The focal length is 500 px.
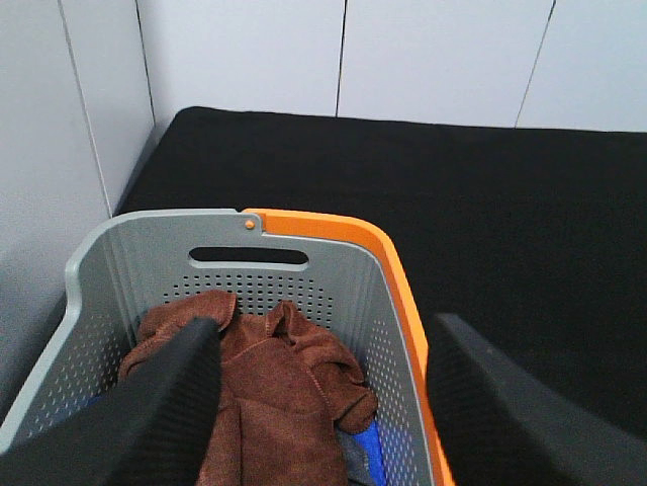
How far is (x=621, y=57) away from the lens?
3.357 feet

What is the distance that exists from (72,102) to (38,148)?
0.10m

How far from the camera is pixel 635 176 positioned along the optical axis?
95.5 centimetres

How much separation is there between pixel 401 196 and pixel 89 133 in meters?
0.49

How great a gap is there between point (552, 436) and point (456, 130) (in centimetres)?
105.6

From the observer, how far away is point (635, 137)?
110.2 centimetres

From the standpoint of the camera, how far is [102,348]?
0.44m

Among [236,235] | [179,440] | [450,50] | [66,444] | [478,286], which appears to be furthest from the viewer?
[450,50]

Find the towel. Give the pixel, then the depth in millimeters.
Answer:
(274, 396), 442 millimeters

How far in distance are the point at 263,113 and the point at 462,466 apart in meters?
0.99

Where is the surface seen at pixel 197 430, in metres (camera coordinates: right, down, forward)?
(-0.025, 0.042, 0.102)

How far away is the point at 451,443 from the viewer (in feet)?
0.34

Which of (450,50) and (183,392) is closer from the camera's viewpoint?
(183,392)

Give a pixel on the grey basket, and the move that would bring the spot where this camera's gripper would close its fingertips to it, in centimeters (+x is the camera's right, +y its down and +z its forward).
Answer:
[153,244], offset (-15.5, -1.0, 34.0)

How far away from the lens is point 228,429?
1.299 ft

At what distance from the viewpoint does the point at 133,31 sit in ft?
2.81

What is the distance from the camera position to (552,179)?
923mm

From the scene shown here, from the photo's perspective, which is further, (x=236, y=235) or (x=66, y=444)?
(x=236, y=235)

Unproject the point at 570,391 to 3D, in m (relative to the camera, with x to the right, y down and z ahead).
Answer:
(0.270, 0.184, 0.546)
